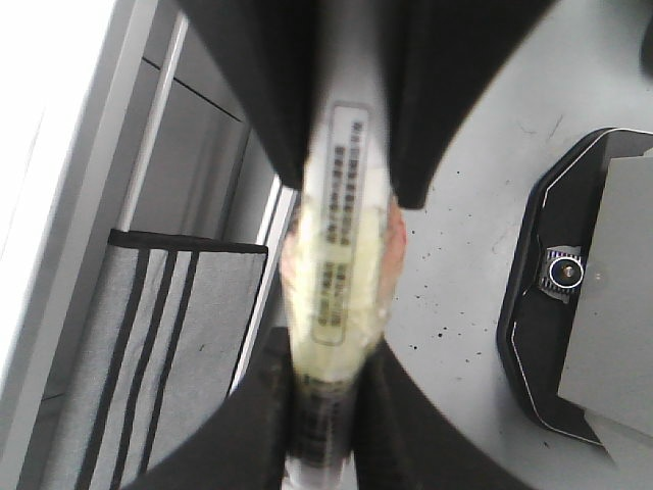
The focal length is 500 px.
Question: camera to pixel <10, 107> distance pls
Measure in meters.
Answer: around 0.242 meters

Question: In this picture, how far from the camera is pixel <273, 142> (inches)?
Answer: around 3.2 inches

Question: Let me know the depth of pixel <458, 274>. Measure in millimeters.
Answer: around 962 millimeters

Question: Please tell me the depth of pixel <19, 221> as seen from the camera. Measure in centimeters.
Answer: around 25.1 centimeters

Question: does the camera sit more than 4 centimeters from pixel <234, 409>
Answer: yes

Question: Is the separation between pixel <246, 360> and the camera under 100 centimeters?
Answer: yes

